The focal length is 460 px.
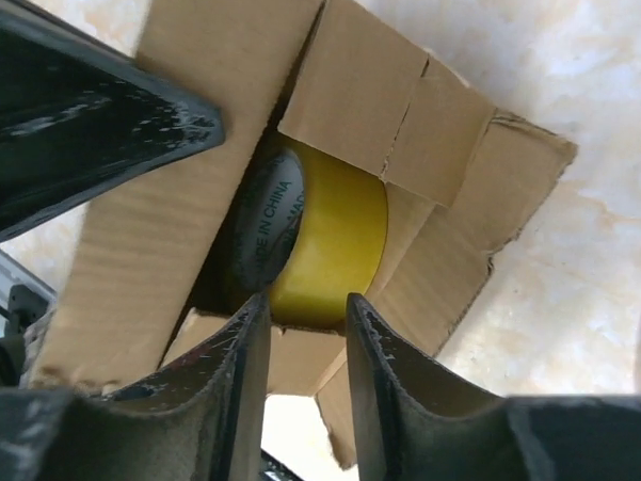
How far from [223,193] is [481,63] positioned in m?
0.174

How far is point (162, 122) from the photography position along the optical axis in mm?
136

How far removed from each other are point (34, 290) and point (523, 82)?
500mm

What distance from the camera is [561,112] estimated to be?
0.239 m

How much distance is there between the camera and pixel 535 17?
24.1 centimetres

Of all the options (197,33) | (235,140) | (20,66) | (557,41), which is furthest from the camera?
(557,41)

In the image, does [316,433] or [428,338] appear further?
[316,433]

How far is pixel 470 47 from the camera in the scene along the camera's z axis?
0.847 ft

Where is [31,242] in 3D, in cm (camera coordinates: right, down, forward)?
(-31.0, 0.2, 49.1)

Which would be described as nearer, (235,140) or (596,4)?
(235,140)

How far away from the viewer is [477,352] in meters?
0.272

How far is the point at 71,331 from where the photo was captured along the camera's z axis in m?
0.162

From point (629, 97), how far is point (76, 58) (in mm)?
241

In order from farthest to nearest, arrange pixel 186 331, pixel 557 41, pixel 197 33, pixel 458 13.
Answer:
pixel 458 13, pixel 557 41, pixel 186 331, pixel 197 33

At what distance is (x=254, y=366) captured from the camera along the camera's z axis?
0.100m

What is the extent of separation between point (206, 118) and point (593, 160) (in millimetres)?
198

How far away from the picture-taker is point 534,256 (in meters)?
0.252

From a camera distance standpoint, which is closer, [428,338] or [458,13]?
[428,338]

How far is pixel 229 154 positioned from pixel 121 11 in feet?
1.046

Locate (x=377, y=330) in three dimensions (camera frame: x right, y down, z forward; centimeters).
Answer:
(1.3, 2.1, 10.8)

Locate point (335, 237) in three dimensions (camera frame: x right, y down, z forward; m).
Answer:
(0.007, -0.001, 0.217)

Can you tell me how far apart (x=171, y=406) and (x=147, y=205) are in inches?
4.10

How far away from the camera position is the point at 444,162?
19.4 centimetres
